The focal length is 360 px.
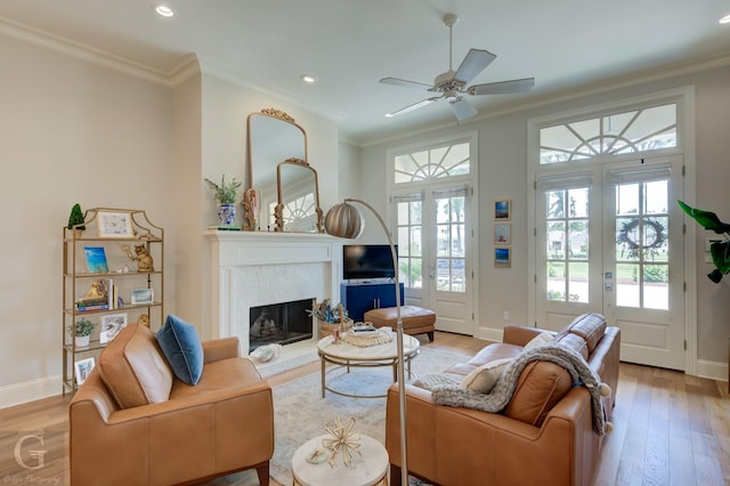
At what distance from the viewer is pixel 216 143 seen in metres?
3.80

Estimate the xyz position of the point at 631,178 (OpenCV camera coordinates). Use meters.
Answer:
(2.99, -0.72, 4.09)

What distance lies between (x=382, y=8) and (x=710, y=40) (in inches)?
120

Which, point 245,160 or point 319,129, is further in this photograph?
point 319,129

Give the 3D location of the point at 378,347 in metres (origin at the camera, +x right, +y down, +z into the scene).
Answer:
(0.11, 0.91, 3.16)

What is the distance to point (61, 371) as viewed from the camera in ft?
11.0

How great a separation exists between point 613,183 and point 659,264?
1011mm

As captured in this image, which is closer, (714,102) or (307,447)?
(307,447)

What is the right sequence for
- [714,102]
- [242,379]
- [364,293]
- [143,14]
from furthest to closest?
[364,293]
[714,102]
[143,14]
[242,379]

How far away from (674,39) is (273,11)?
3.58m

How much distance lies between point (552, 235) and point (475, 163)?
1.47m

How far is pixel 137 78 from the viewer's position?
3.81 m

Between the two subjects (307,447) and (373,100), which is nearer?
(307,447)

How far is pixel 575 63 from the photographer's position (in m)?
3.78

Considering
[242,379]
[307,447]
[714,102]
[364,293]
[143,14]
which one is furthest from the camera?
[364,293]

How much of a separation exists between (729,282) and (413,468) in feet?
12.6

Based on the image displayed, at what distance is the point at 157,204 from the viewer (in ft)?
13.0

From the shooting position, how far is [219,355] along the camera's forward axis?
114 inches

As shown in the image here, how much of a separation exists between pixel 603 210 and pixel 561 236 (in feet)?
1.79

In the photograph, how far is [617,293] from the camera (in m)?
4.21

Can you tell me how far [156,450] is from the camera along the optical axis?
172 cm

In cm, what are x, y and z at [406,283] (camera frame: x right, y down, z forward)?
(70, 68, 612)

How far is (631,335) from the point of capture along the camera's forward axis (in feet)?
13.6
